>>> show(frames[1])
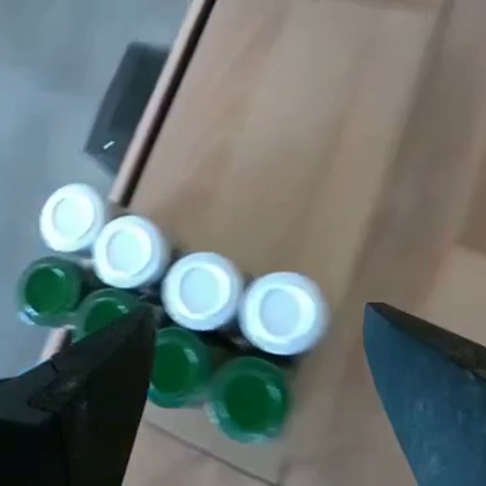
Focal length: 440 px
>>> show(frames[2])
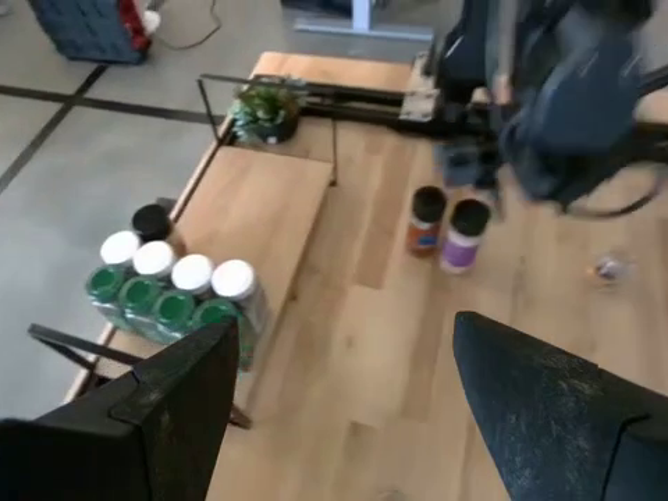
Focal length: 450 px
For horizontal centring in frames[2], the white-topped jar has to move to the right.
